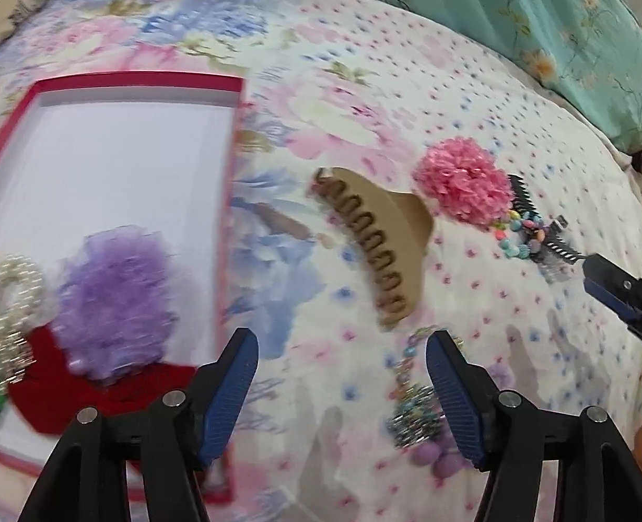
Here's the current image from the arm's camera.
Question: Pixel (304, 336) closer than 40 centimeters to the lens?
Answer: yes

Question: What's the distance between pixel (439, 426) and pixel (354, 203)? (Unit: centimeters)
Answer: 16.9 centimeters

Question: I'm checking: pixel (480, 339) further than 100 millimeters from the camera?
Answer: yes

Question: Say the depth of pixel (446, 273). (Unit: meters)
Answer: 0.246 meters

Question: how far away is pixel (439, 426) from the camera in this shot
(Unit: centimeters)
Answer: 19.1 centimeters

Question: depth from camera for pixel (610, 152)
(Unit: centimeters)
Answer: 52.9 centimeters

